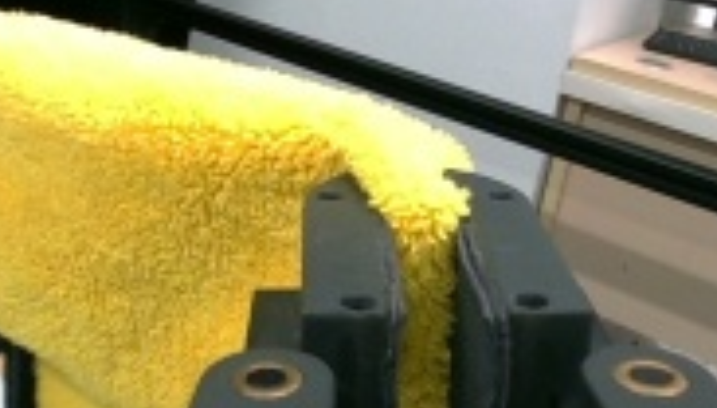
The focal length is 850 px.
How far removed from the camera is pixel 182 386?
14.3cm

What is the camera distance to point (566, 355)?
0.251 ft

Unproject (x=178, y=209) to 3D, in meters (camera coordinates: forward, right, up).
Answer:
(0.128, -0.027, -0.001)

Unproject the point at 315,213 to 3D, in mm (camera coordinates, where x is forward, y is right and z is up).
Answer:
(96, -5, -1)

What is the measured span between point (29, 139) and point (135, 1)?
1393mm

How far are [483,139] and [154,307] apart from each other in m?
1.38

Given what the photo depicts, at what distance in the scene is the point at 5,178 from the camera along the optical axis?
157 millimetres

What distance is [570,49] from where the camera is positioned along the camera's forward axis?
1340 millimetres

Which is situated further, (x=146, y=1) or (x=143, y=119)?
(x=146, y=1)

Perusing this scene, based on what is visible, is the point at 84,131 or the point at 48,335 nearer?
the point at 84,131

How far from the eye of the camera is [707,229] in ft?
4.33

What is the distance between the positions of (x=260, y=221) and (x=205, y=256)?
1.4cm

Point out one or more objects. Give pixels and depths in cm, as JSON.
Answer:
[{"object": "towel", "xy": [135, 205], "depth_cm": 13.4}]

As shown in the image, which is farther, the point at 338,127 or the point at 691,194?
the point at 691,194

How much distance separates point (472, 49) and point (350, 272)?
4.558 ft

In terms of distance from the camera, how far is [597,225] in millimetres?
1427

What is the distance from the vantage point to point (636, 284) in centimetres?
140.9

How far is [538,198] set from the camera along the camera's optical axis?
4.745ft
